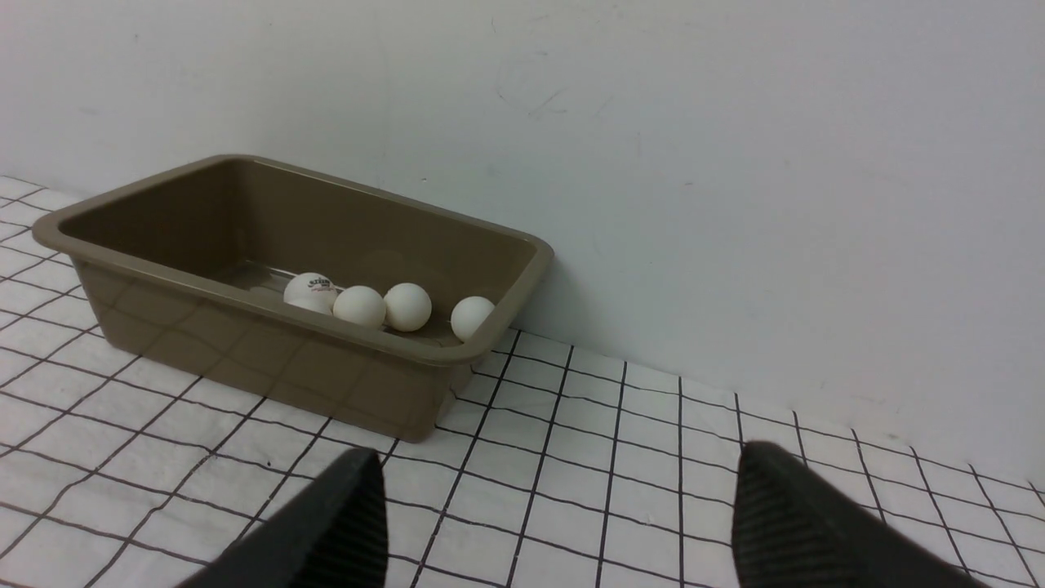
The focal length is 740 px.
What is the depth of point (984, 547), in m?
0.51
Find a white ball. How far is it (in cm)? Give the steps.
Pixel: (361, 303)
Edge pixels: (337, 297), (385, 312)
Span in the image = √((385 - 337)² + (312 - 297)²) = 50 px
Actual span ≈ 3.8 cm
Depth = focal length · actual span / span in the image = 740 · 3.8 / 50 = 56.2 cm
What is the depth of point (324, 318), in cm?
43.9
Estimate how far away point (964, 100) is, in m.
0.51
